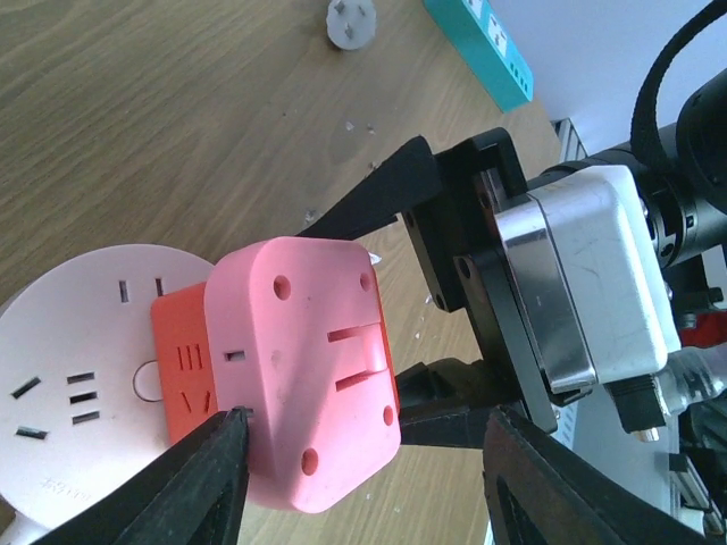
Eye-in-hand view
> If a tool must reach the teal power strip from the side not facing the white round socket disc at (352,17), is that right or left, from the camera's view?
right
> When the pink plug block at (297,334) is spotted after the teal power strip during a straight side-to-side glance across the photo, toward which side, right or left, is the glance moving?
left
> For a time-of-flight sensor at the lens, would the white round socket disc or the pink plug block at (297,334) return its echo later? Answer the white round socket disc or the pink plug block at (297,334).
the white round socket disc
